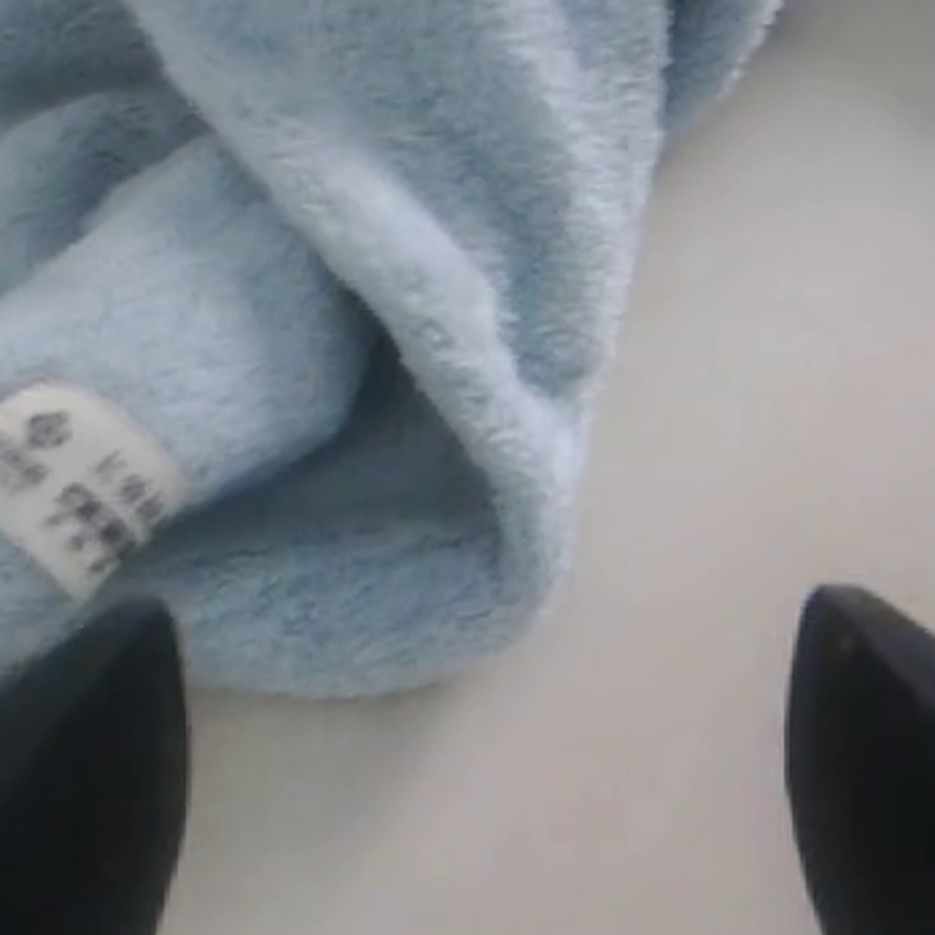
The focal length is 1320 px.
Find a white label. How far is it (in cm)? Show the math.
Position in the image: (66, 475)
Edges: (6, 536), (126, 416)
Span in pixels = sqrt((126 - 6)**2 + (536 - 416)**2) = 170 px
Actual span ~ 2.2 cm
Distance = focal length * actual span / span in pixels = 1320 * 2.2 / 170 = 17.1 cm
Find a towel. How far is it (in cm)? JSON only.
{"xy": [144, 187], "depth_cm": 21.7}
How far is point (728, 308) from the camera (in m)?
0.256
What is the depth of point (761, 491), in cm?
23.6
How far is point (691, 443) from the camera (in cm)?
24.0
